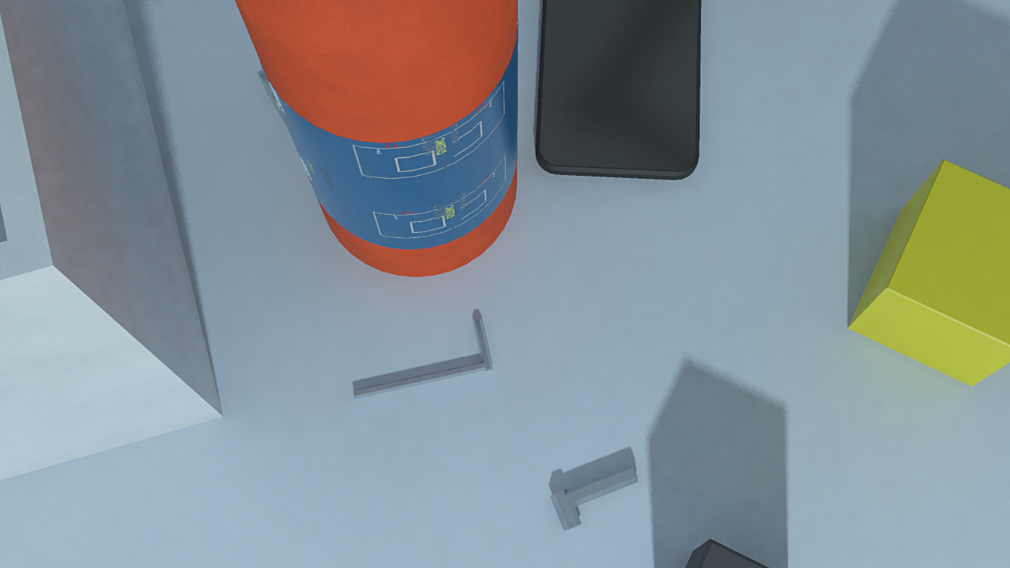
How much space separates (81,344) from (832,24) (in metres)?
0.369

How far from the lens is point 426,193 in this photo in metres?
0.493

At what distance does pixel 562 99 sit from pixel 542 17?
4.2 centimetres

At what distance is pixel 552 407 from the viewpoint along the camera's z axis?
0.576 m

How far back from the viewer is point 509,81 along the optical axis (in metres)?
0.464

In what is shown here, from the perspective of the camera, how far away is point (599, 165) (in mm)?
597

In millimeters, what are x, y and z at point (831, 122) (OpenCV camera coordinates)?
(146, -72, 610)

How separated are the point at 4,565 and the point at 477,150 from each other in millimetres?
266

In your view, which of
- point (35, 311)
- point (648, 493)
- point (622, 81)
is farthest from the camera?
point (622, 81)

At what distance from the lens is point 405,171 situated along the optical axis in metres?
0.469

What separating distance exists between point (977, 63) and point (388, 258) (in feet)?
0.924

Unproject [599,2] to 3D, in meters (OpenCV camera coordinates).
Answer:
(0.043, -0.128, 0.619)

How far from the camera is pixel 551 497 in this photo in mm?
561

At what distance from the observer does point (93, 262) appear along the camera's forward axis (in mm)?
413

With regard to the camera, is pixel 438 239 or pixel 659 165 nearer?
pixel 438 239

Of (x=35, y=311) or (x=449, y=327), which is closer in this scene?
(x=35, y=311)

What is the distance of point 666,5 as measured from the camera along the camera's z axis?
2.028ft
